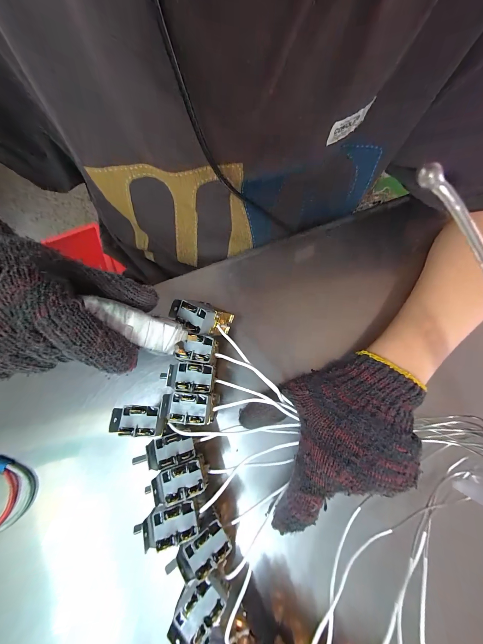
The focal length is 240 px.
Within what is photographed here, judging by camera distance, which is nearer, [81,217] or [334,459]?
[334,459]

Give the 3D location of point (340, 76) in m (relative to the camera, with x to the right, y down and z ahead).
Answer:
(0.074, -0.182, 0.176)

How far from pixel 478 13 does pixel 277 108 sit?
0.138m

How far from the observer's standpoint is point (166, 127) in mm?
192

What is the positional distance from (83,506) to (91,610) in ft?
1.267

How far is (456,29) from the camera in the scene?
170 millimetres

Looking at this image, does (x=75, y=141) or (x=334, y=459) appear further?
(x=75, y=141)

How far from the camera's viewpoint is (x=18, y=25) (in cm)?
14.6

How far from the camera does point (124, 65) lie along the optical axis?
16.2cm

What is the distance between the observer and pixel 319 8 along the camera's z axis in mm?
145

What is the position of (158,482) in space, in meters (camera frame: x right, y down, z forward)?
(-0.062, 0.119, 0.176)

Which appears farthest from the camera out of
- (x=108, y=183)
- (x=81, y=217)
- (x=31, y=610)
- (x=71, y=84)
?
(x=81, y=217)

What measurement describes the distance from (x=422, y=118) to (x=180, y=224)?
9.76 inches

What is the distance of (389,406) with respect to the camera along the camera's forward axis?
18.9cm

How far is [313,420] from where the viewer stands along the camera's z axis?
190 mm

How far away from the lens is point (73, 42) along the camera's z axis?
151 millimetres

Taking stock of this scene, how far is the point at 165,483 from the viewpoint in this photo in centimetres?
17.5

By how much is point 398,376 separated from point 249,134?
9.44 inches

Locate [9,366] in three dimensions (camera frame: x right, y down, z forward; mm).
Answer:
(-137, 26, 140)

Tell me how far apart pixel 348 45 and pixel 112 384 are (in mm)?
784

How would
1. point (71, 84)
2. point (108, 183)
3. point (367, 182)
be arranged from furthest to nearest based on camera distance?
point (367, 182)
point (108, 183)
point (71, 84)

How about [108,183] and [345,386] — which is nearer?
[345,386]

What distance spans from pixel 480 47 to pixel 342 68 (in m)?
0.095
